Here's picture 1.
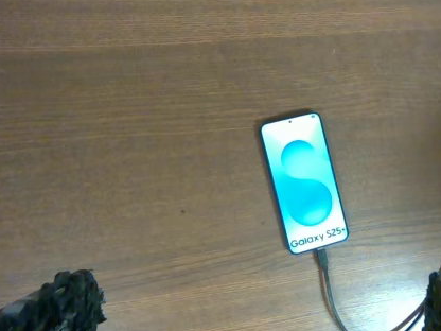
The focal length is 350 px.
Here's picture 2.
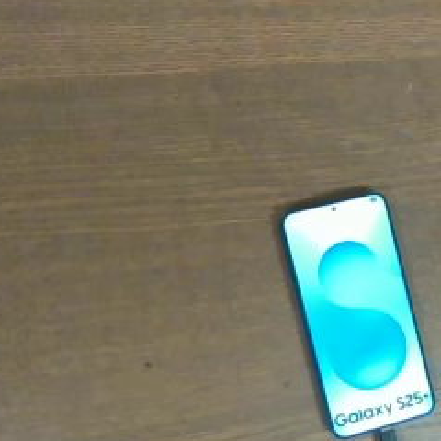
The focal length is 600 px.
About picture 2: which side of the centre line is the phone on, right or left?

Right.

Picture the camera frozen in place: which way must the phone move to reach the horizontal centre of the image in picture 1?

Left.

